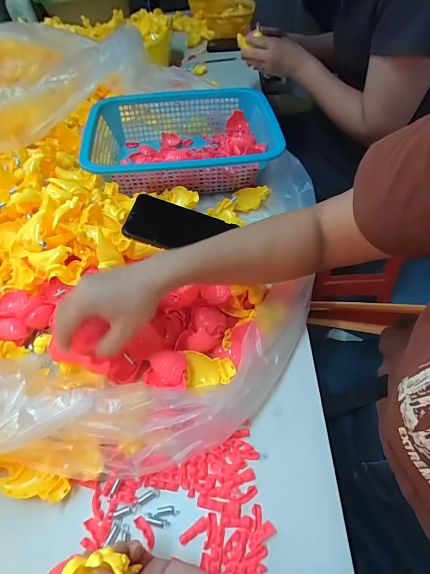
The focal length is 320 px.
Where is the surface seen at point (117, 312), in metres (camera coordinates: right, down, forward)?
(-0.099, 0.026, 0.327)

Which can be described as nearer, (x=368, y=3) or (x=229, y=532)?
(x=229, y=532)

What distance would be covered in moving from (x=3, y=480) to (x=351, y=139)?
2.837 ft

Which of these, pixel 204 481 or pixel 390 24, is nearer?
pixel 204 481

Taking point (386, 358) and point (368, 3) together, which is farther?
point (368, 3)

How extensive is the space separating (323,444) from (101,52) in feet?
2.549

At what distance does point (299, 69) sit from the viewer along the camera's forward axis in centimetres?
68.6

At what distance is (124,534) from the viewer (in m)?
0.316

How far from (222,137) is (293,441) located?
60.9 centimetres

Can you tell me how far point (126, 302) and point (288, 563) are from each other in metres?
0.290

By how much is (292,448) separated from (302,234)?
0.239 m

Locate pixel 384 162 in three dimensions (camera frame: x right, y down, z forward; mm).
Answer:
(146, -107, 276)

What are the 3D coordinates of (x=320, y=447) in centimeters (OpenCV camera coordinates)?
(11.7, 17.7, 35.4)

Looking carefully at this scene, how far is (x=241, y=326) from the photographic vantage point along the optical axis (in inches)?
16.04

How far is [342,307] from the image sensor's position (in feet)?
2.089

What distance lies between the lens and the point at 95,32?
90.3cm

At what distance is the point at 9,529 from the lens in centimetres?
35.6

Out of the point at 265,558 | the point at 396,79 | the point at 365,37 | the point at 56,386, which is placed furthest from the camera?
the point at 365,37

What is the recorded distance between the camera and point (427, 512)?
0.294 meters

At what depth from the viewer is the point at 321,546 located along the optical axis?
0.303 meters

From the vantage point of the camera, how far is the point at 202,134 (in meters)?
0.708

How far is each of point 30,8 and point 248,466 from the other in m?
1.466

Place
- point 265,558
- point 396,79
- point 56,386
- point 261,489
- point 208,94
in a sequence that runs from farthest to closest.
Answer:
point 208,94, point 396,79, point 56,386, point 261,489, point 265,558
